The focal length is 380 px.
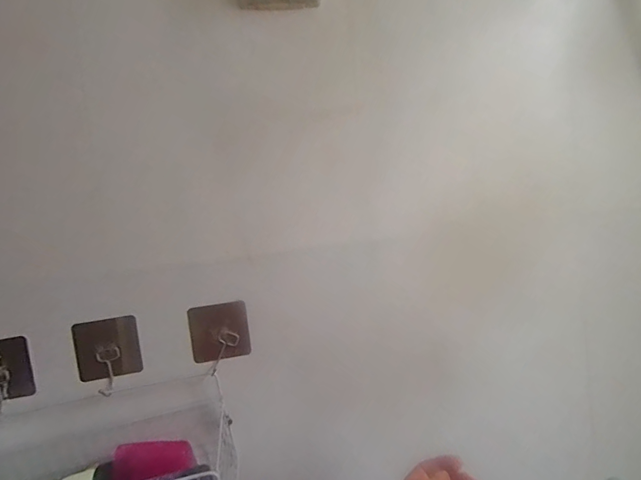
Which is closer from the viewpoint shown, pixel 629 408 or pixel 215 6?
pixel 215 6

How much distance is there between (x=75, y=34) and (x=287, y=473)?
593 mm

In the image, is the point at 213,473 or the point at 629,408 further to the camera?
the point at 629,408

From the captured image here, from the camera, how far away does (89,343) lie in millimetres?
426

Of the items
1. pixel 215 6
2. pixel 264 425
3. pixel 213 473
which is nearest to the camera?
pixel 213 473

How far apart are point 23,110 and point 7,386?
1.018 feet

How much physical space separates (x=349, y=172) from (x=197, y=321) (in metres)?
0.257

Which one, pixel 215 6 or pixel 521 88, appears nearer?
pixel 215 6

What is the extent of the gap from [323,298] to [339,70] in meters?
0.291

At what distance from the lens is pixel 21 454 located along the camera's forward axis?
414 mm

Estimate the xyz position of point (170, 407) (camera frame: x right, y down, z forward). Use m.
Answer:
(-0.171, 0.191, 0.435)

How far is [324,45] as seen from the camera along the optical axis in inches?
17.62

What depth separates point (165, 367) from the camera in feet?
1.431

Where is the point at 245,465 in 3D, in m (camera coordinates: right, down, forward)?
(-0.095, 0.285, 0.479)

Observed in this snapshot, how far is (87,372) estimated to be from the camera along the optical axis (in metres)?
0.426

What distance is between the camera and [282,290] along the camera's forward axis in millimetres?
486

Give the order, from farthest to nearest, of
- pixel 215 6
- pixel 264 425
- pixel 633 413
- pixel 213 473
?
pixel 633 413
pixel 264 425
pixel 215 6
pixel 213 473

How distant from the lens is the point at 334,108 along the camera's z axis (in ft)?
1.507

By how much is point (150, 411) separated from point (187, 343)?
0.083 metres

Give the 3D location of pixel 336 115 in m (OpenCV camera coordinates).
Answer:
(0.019, -0.152, 0.461)

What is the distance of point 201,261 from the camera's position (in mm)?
439

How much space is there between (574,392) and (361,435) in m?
0.345

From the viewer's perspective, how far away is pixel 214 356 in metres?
0.445
